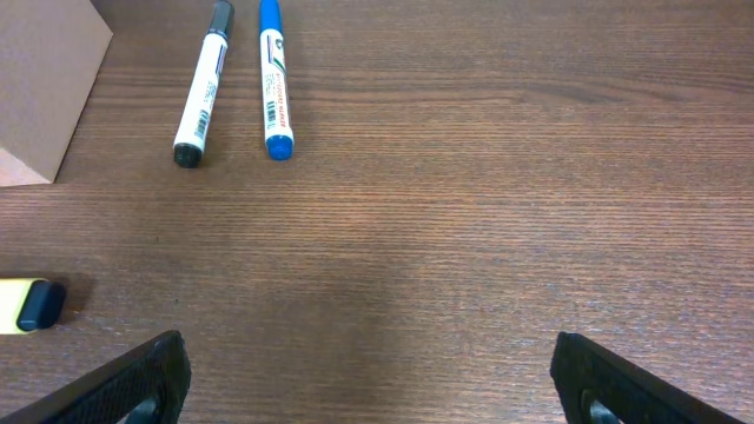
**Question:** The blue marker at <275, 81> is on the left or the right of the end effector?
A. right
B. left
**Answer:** B.

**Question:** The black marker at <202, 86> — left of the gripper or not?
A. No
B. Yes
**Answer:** B.

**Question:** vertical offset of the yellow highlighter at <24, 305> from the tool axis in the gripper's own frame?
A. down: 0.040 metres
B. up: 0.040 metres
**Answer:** A.

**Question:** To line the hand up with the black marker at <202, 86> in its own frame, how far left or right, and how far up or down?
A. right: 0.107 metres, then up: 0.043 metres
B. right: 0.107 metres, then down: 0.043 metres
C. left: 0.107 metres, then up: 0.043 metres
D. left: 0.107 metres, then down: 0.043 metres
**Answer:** C.

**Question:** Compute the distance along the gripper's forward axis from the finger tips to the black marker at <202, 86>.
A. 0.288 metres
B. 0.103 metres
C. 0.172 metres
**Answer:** C.

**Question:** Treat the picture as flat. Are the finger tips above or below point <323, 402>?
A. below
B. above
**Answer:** B.

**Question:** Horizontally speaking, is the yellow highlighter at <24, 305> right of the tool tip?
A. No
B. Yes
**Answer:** A.

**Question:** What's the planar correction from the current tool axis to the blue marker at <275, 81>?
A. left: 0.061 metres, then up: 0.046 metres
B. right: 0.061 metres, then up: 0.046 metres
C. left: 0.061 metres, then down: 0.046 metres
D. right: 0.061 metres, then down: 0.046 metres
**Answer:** A.

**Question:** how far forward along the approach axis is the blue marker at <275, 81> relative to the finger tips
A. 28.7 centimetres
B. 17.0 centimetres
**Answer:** B.

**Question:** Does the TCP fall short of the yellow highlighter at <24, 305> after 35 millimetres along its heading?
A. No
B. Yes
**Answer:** B.

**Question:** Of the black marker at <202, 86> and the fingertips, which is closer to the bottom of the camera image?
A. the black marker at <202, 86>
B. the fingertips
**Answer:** B.

